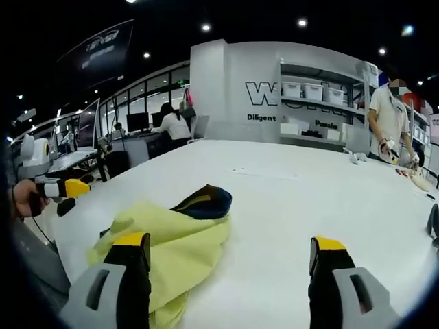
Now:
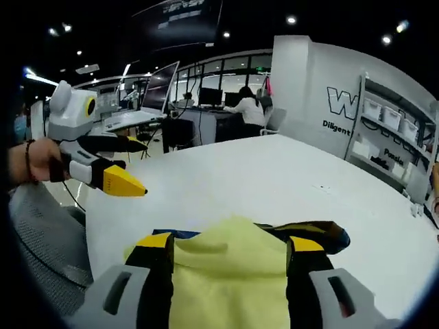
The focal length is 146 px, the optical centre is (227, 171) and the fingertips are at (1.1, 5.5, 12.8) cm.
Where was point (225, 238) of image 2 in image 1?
[130, 214]
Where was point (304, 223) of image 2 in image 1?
[195, 195]
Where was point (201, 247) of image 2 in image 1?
[119, 226]
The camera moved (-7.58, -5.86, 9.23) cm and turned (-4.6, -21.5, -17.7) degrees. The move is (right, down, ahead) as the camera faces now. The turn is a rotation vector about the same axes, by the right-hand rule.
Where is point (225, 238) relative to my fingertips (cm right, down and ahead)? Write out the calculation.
Same point in image 1: (130, 214)
Lens distortion: large, but it mostly cancels out here
With the camera's turn undone = (130, 214) rotated by (4.6, 21.5, 17.7) degrees = (191, 177)
Disparity in y = 177 − 238 = -61 px
Pixels from centre = 177 − 171 = 6 px
Depth = (focal length × move down − pixels from centre × move ahead) ÷ disparity = (146 × (-5.86) − 6 × 9.23) ÷ (-61) = (-855.56 − 55.38) ÷ (-61) = -910.94 ÷ (-61) = 14.9 cm
Right of the camera ≈ -0.2 cm
Down from the camera ≈ 7.5 cm
From the fingertips = (right, down, depth) − fingertips = (-0.2, 7.5, 14.9) − (1.1, 5.5, 12.8) = (-1.3, 2.0, 2.1) cm
Between the fingers? no
